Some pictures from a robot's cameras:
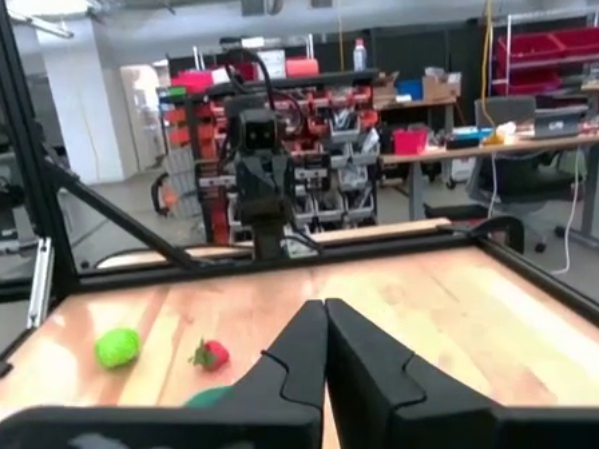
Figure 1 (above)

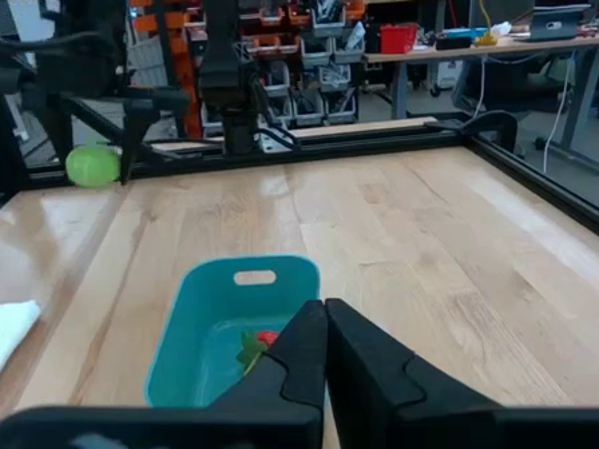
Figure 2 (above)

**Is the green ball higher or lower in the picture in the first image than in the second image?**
Lower

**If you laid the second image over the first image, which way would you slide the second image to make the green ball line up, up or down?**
Down

